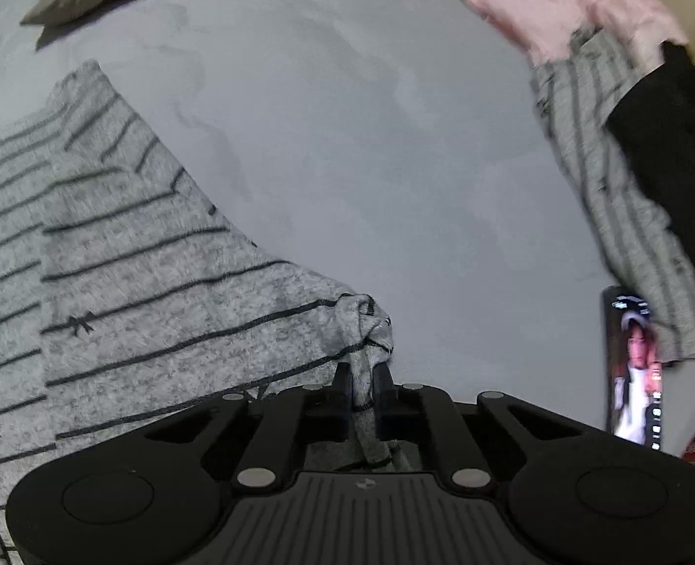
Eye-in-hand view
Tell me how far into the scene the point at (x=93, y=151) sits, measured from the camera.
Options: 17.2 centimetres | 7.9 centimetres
17.2 centimetres
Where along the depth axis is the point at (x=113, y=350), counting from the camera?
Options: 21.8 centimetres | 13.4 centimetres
13.4 centimetres
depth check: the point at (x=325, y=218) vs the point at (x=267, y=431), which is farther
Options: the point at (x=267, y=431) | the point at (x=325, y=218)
the point at (x=325, y=218)
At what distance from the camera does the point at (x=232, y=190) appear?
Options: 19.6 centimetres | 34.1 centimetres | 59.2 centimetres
19.6 centimetres
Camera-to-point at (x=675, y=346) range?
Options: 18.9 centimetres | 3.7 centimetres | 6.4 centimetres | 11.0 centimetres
18.9 centimetres
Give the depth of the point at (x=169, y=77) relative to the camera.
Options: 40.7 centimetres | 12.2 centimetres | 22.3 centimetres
22.3 centimetres
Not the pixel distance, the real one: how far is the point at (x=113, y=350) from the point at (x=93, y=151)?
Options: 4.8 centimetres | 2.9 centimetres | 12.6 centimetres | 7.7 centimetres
12.6 centimetres
